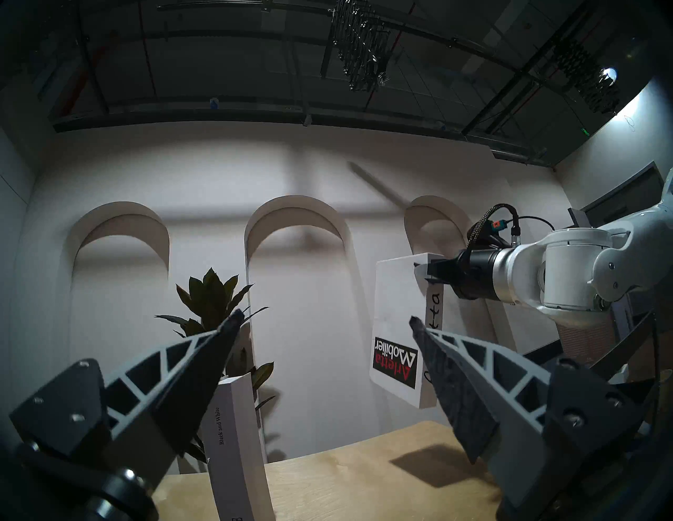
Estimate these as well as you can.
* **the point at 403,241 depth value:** 2.08 meters
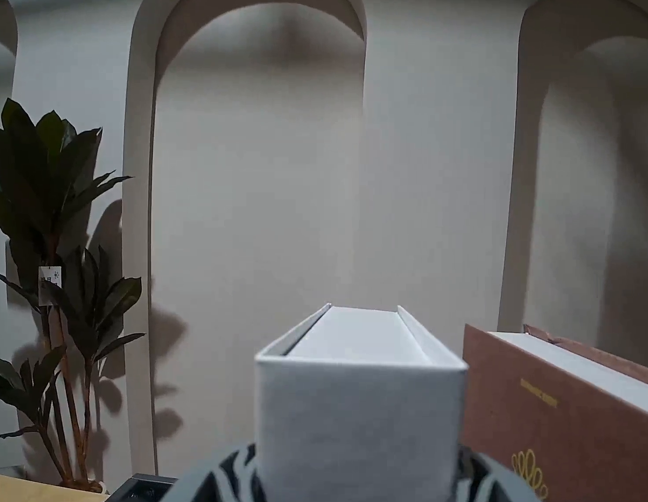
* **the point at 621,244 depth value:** 1.51 meters
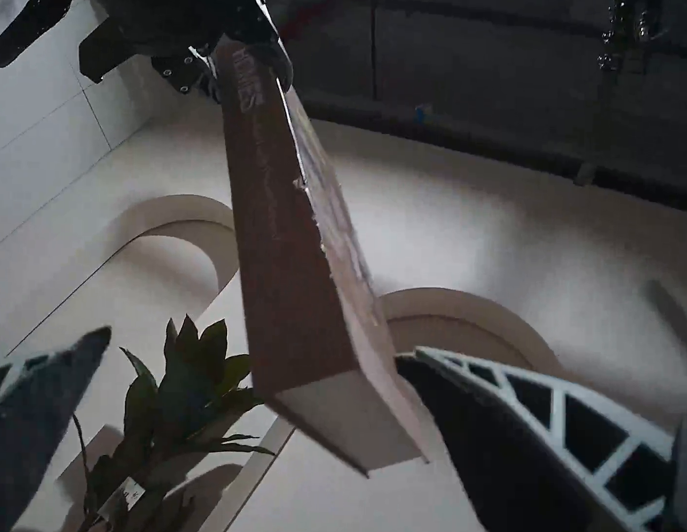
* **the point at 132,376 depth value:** 1.83 meters
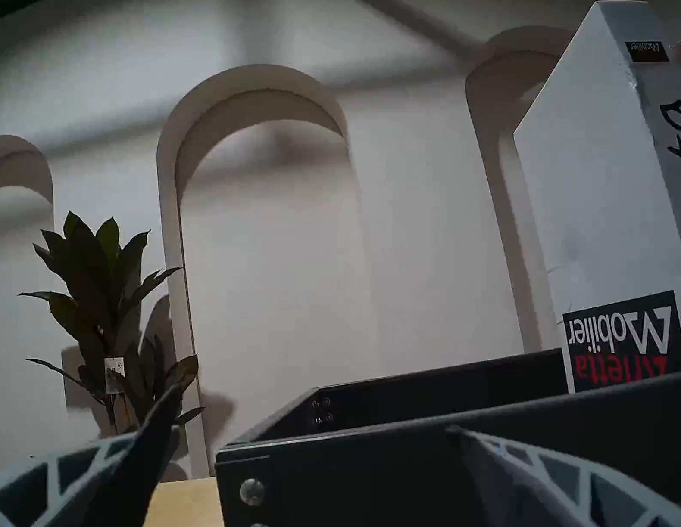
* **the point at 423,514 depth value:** 0.16 meters
